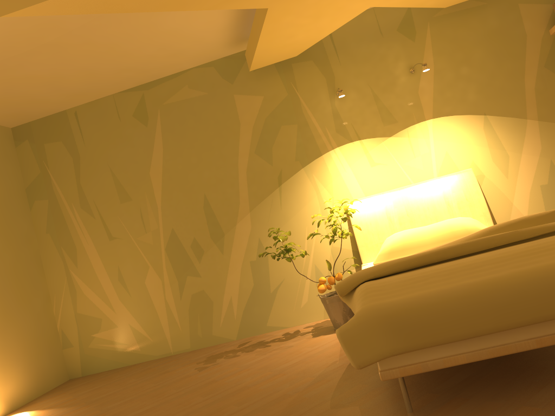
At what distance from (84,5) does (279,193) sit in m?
2.12

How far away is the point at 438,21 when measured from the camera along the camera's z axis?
12.8ft

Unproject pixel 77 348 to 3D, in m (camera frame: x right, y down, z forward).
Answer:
(-1.81, 1.27, 4.36)

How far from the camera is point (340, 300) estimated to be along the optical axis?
3.40 meters

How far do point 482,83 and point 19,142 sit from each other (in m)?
4.13

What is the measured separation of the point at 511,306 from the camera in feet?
5.13

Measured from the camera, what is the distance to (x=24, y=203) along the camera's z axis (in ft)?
14.5

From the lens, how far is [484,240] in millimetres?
2333

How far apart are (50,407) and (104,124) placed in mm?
2371

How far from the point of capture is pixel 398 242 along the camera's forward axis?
3290 millimetres

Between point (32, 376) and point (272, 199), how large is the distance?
96.6 inches

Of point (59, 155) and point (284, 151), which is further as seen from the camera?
point (59, 155)

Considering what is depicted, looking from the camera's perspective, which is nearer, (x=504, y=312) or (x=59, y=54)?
(x=504, y=312)

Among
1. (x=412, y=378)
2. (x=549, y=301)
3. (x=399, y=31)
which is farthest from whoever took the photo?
(x=399, y=31)

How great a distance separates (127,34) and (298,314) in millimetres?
2534

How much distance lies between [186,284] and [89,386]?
110 centimetres

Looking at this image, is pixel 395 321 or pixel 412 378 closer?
pixel 395 321

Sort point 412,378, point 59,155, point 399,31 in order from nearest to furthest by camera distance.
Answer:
1. point 412,378
2. point 399,31
3. point 59,155

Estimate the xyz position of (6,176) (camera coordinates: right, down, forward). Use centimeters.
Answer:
(-242, -28, 429)

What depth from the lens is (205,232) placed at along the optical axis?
13.7 feet

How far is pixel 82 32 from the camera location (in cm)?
319

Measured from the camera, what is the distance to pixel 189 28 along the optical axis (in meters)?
3.52

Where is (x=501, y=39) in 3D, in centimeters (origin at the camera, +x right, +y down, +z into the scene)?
(178, -134, 382)
